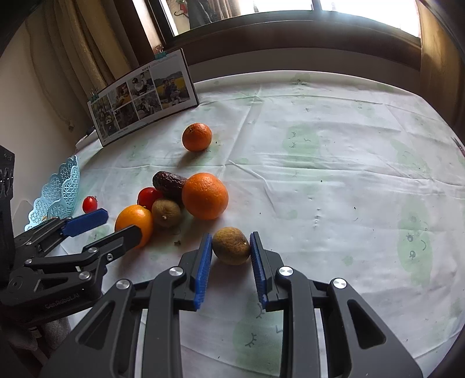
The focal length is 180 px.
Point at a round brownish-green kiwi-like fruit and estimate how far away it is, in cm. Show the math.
Pixel: (230, 244)
Edges: (219, 229), (242, 263)
Size in pixels = √((242 − 219)² + (263 − 229)²) = 41 px
Real size ≈ 2.7 cm
Distance = focal length × real size / size in pixels = 180 × 2.7 / 41 = 11.9 cm
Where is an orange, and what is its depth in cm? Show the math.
Pixel: (205, 197)
Edges: (187, 179), (221, 213)
Size in pixels = √((221 − 187)² + (213 − 179)²) = 48 px
Real size ≈ 3.9 cm
Distance = focal length × real size / size in pixels = 180 × 3.9 / 48 = 14.6 cm
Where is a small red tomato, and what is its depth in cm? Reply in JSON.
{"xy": [89, 203], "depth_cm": 20.1}
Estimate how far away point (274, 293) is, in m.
0.065
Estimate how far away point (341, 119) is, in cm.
20.0
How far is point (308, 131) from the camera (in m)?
0.198
